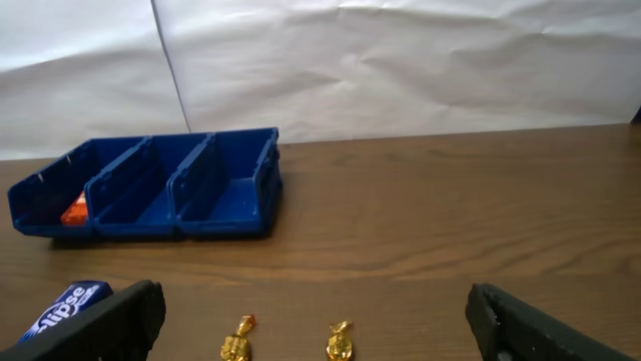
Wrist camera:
sensor-to-surface at 381,47 distance: 0.518 meters
the surface at 623,282 depth: 0.295 meters
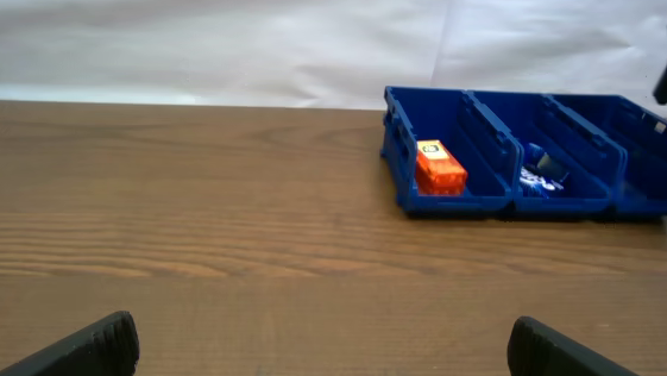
sensor-to-surface at 92,41 distance: 0.510 meters
the surface at 17,289 depth: 0.279 meters
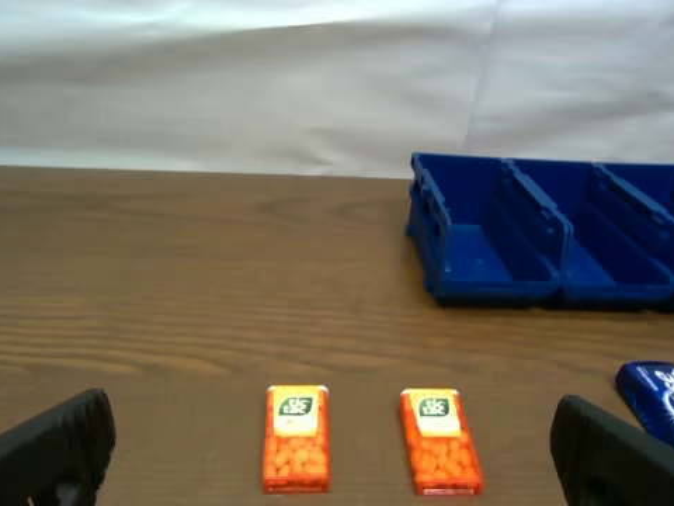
sensor-to-surface at 118,66 distance: 0.515 meters
the surface at 360,69 depth: 0.534 meters
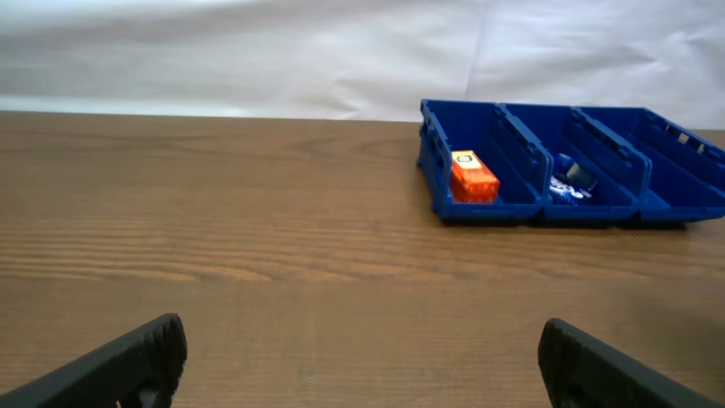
sensor-to-surface at 548,367 distance: 0.087 meters
the surface at 111,81 depth: 0.538 meters
